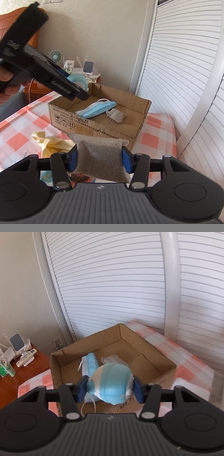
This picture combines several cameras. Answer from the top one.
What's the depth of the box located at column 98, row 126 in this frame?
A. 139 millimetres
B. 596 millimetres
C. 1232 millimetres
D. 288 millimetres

D.

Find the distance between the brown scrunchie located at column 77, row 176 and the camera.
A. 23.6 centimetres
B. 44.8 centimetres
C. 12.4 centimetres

A.

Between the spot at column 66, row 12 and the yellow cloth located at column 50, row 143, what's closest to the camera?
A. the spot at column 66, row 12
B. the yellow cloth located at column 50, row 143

B.

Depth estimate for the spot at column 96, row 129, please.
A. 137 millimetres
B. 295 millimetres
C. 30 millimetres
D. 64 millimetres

B.

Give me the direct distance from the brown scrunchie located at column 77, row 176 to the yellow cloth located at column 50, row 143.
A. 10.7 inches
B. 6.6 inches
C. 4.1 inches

C.

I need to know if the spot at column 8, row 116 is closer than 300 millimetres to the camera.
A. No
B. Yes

A.

